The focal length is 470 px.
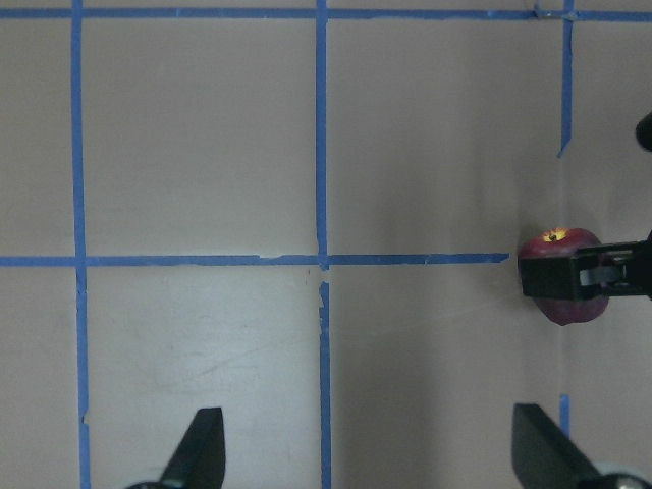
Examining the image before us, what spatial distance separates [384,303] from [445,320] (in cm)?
6.4

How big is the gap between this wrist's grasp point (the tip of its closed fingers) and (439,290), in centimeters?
32.9

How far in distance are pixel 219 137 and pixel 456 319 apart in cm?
29.8

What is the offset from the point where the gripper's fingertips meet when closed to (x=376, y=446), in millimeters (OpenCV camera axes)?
(36, 144, 316)

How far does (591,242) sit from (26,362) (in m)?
0.548

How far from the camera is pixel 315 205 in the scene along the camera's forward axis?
47.0 cm

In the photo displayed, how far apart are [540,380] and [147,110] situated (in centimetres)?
47.6

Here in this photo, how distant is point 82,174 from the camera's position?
466 mm

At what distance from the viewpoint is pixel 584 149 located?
47.2 centimetres

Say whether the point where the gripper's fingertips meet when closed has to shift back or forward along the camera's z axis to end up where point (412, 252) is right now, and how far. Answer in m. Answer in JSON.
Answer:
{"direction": "forward", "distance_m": 0.312}

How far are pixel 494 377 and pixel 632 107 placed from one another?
0.997ft

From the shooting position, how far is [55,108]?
0.463 meters

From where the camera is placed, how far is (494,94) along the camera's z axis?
46.9 cm

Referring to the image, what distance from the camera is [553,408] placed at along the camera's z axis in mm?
477

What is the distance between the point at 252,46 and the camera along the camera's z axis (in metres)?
0.464

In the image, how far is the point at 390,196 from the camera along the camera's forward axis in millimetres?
471

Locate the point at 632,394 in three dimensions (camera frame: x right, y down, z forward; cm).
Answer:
(30.8, 15.1, 47.8)

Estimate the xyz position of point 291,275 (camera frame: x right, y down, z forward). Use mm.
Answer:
(-37, 29, 471)

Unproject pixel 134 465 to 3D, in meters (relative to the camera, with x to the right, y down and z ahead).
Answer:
(-0.194, 0.220, 0.473)

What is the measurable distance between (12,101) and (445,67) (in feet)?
1.403

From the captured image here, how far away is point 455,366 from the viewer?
1.560 feet

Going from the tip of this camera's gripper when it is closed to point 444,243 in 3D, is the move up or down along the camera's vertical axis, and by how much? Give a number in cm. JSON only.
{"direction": "up", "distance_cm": 6.0}
